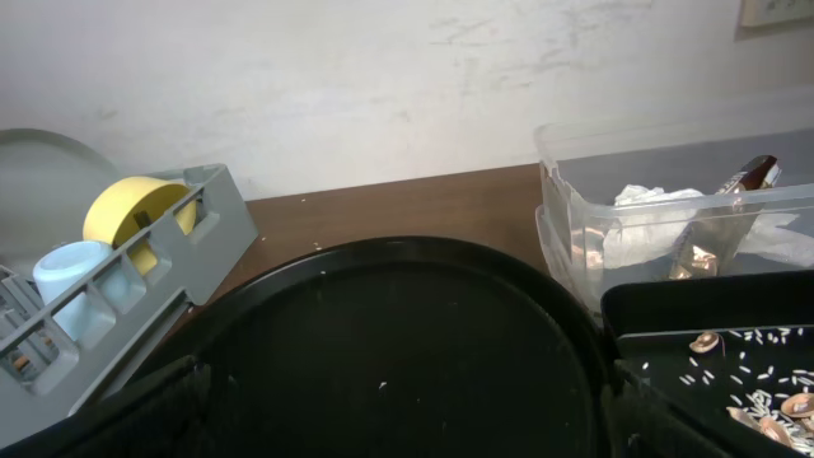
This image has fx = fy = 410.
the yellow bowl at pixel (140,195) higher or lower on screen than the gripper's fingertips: higher
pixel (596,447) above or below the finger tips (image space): below
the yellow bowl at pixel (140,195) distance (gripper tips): 408mm
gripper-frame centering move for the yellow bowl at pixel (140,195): left by 261mm / down by 67mm
